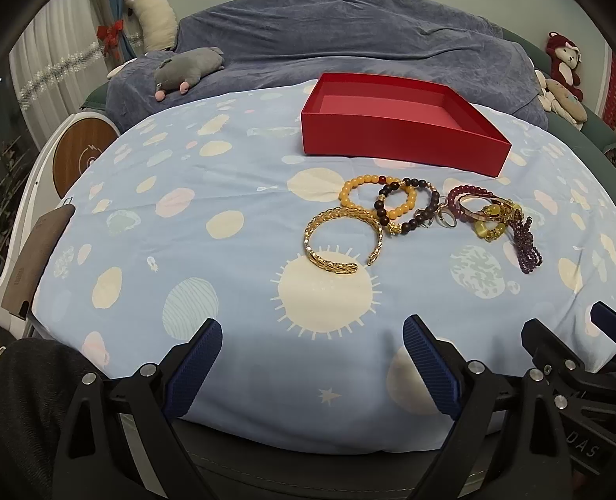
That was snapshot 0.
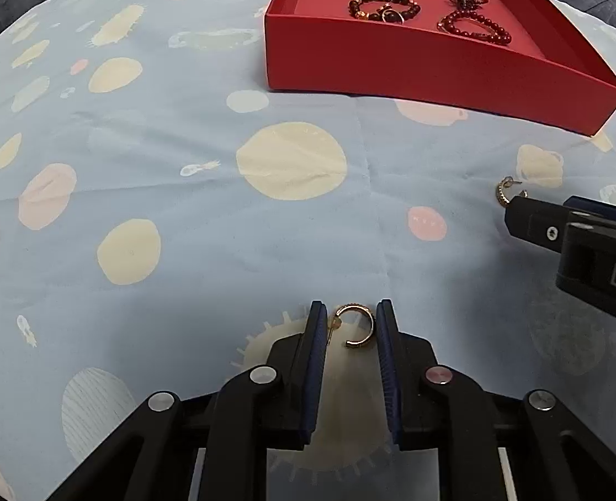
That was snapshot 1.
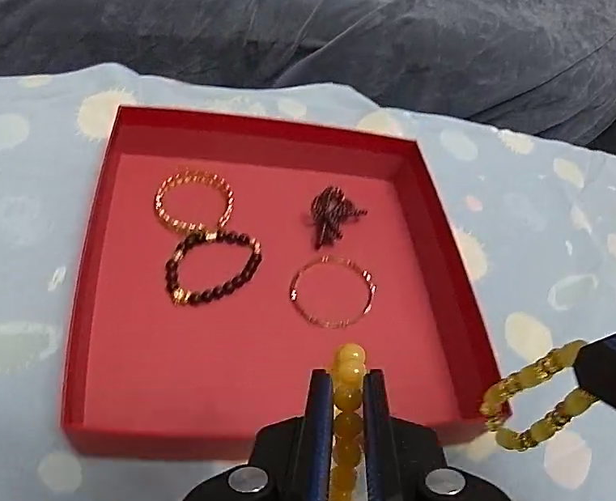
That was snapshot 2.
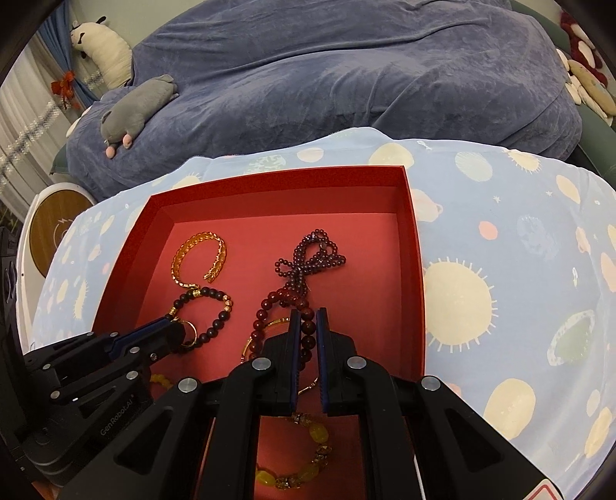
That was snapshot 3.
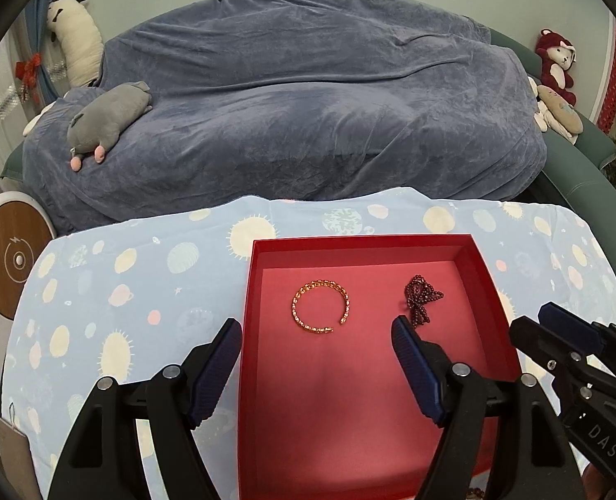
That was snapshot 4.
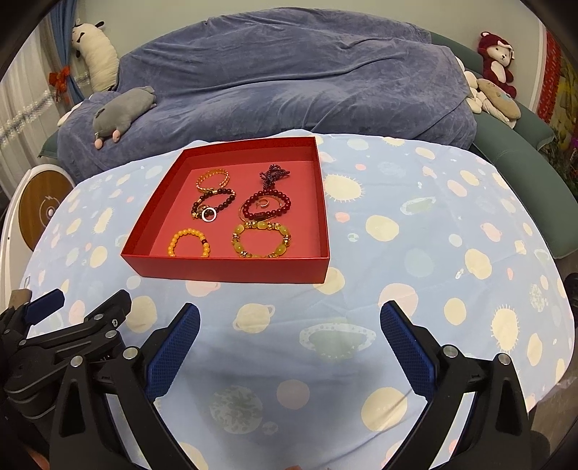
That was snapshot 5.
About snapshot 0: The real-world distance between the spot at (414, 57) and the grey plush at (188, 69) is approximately 111 centimeters.
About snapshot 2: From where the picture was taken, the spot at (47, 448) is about 23 centimeters away.
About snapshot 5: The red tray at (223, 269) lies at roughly 22 centimeters from the camera.
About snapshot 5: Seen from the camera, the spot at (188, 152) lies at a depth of 36 centimeters.
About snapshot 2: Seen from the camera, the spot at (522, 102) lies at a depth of 102 centimeters.
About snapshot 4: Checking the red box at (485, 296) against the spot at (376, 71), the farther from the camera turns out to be the spot at (376, 71).
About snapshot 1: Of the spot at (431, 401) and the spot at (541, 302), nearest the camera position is the spot at (431, 401).
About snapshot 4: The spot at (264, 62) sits 81 centimeters from the camera.
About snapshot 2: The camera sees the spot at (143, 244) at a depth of 33 centimeters.
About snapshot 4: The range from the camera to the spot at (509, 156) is 71 centimeters.
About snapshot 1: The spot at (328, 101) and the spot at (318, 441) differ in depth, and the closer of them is the spot at (318, 441).
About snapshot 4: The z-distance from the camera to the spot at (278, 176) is 73 centimeters.
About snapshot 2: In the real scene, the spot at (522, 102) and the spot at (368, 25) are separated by 42 centimeters, point to point.
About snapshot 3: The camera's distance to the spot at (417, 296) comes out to 11 centimeters.
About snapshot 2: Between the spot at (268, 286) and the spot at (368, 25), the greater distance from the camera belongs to the spot at (368, 25).
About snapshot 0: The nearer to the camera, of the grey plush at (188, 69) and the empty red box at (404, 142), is the empty red box.
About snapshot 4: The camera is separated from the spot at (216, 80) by 84 centimeters.
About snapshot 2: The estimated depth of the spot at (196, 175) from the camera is 38 centimeters.
